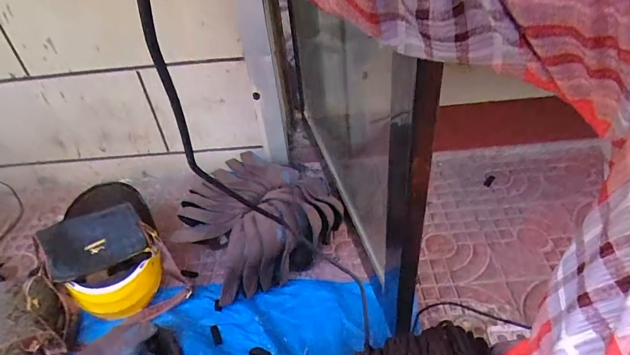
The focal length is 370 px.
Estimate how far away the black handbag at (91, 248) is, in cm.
88.5
